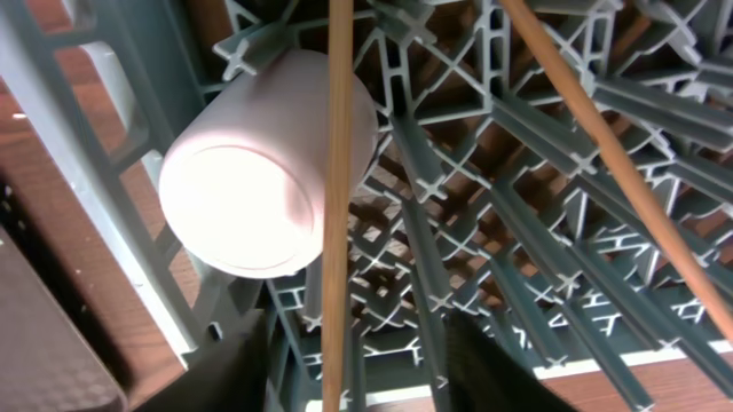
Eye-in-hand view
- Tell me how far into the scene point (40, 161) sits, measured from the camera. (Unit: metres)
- Around 0.212 metres.
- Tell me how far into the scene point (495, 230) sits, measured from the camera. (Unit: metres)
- Around 0.246 metres.
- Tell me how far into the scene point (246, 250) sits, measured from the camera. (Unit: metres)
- Around 0.120 metres.
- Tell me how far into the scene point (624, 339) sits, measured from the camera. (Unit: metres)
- Around 0.281 metres.
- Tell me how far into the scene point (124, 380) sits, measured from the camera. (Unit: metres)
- Around 0.307 metres.
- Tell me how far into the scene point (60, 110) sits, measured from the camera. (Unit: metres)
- Around 0.103 metres.
